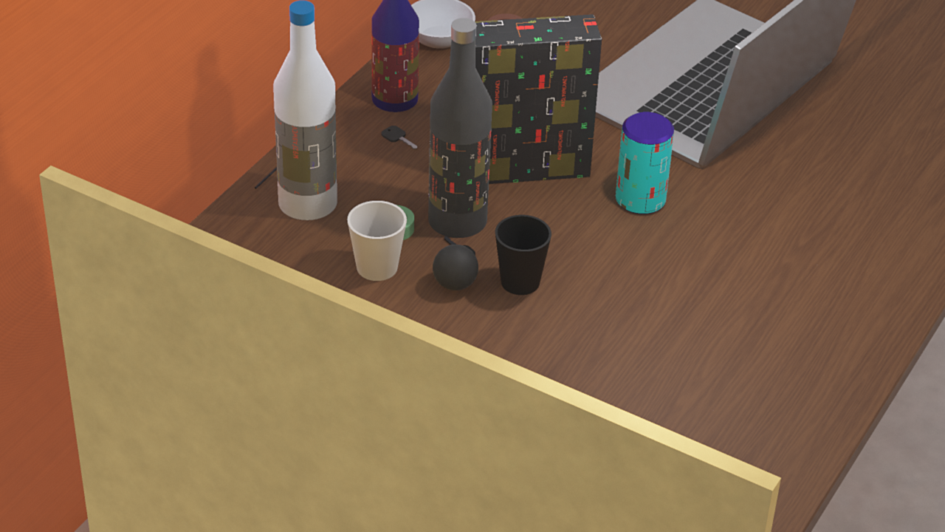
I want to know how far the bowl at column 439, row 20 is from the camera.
2.96 m
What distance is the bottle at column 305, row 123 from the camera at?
2.53 m
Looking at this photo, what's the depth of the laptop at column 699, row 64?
2.89 m
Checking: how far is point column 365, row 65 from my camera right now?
2.89 m
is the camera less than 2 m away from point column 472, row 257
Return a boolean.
False
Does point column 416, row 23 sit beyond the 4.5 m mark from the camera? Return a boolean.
False
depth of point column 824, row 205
2.68 m
